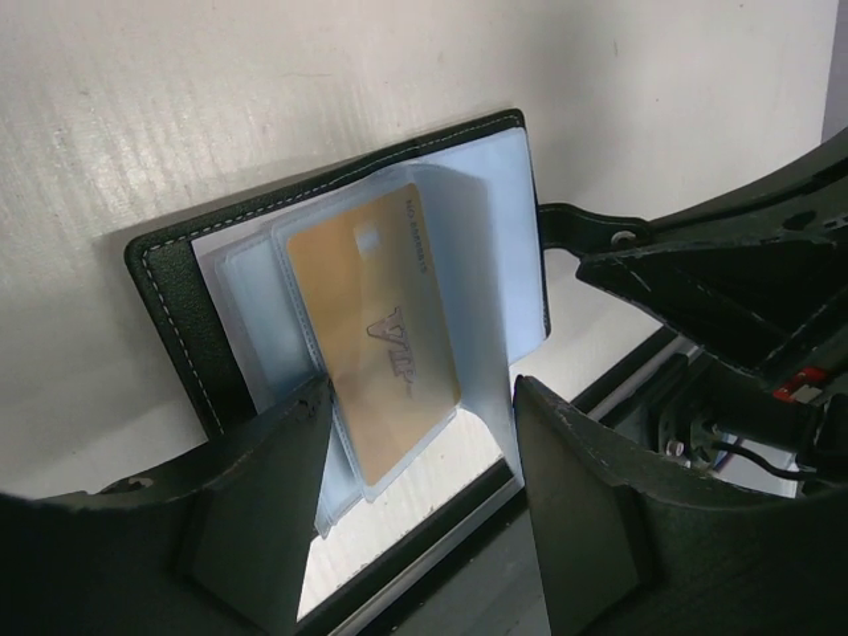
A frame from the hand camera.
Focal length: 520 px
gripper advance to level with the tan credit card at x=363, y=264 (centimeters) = 3.0
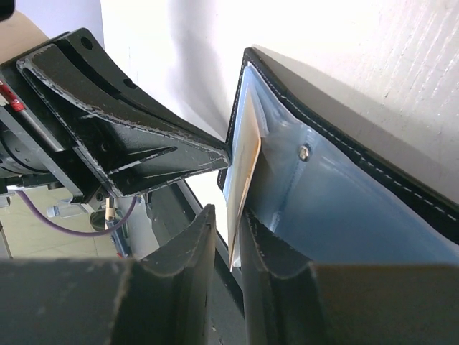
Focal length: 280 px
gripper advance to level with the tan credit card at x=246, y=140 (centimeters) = 2.2
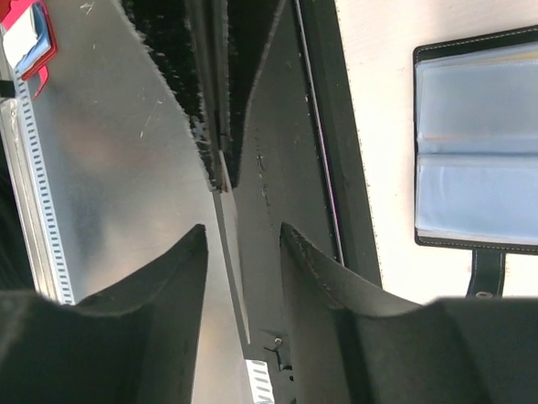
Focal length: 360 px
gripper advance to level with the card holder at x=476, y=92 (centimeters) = 13.4
